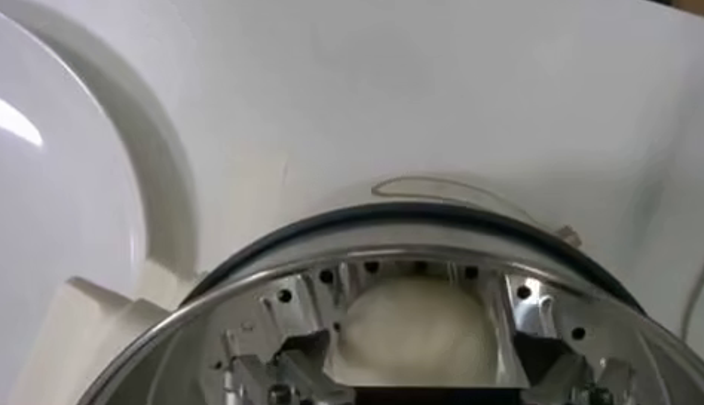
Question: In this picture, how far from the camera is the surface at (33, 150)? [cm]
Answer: 39.0 cm

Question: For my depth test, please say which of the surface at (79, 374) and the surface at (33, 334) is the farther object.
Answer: The surface at (33, 334)

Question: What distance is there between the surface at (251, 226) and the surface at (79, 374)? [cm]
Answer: 19.7 cm

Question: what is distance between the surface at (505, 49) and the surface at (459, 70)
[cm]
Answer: 3.6 cm

